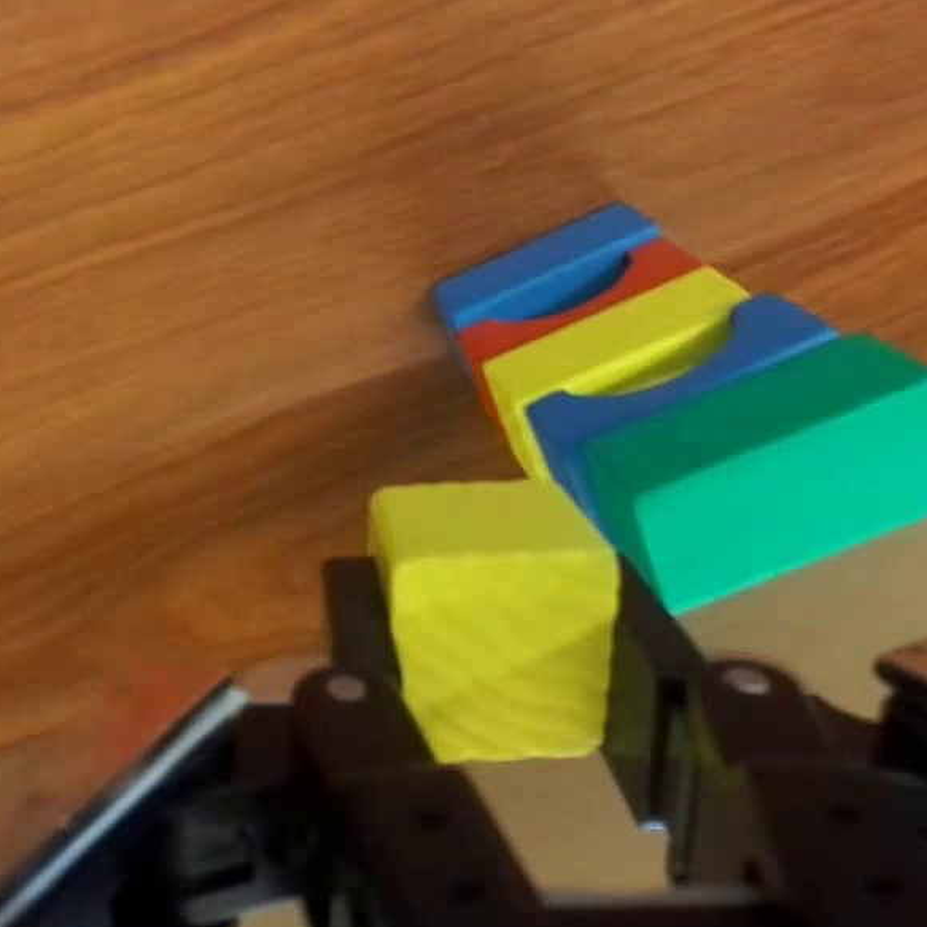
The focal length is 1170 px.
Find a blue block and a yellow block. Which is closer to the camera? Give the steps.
Blue block: at (558, 269), depth: about 31.7 cm
Yellow block: at (495, 558), depth: about 15.3 cm
Compare the depths: 15.3 < 31.7
Closer to the camera: yellow block
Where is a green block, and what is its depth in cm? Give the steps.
Pixel: (792, 463)
Edge pixels: (743, 379), (814, 560)
Apparent span = sqrt((814 - 743)^2 + (560 - 379)^2) = 194 px
Real span: about 3.8 cm
Distance = focal length * real span / apparent span = 1170 * 3.8 / 194 = 22.9 cm
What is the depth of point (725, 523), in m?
0.219
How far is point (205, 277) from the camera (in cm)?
33.5
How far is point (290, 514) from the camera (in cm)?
37.7
